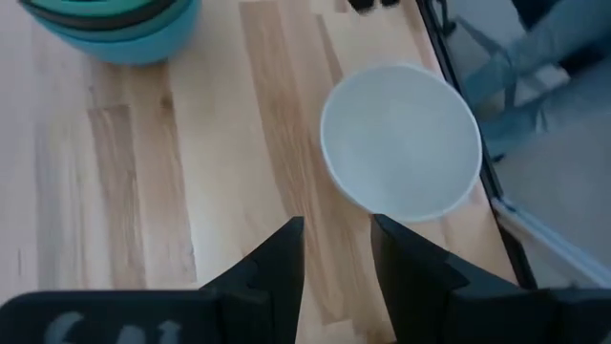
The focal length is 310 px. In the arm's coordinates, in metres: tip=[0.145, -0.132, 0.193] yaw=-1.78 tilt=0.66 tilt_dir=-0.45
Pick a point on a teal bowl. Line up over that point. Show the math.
Teal bowl: pixel (138, 52)
Going straight down, the gripper lands at: (282, 254)
Offset right in the image ≈ -0.138 m
Offset up in the image ≈ 0.172 m
Image right, in the arm's axes = (cos(yaw), sin(yaw)) = (cos(-1.78), sin(-1.78)) = (-0.208, -0.978)
Image up, in the arm's axes = (-sin(yaw), cos(yaw)) = (0.978, -0.208)
Move = offset right * image right + offset up * image up = -0.138 * (-0.208, -0.978) + 0.172 * (0.978, -0.208) = (0.197, 0.099) m
Goal = tip + move = (0.145, -0.132) + (0.197, 0.099) = (0.342, -0.033) m
Distance to move = sqrt(0.197^2 + 0.099^2) = 0.220 m
Lined up before moving (within 0.02 m)? 0.220 >= 0.02, so no
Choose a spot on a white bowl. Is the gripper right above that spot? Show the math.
White bowl: pixel (399, 132)
Going straight down, the gripper lands at: (282, 254)
Offset right in the image ≈ 0.131 m
Offset up in the image ≈ 0.136 m
Image right, in the arm's axes = (cos(yaw), sin(yaw)) = (cos(-1.78), sin(-1.78)) = (-0.208, -0.978)
Image up, in the arm's axes = (-sin(yaw), cos(yaw)) = (0.978, -0.208)
Move = offset right * image right + offset up * image up = 0.131 * (-0.208, -0.978) + 0.136 * (0.978, -0.208) = (0.106, -0.156) m
Goal = tip + move = (0.145, -0.132) + (0.106, -0.156) = (0.251, -0.288) m
Distance to move = sqrt(0.106^2 + (-0.156)^2) = 0.189 m
Lined up (within 0.02 m)? 0.189 >= 0.02, so no
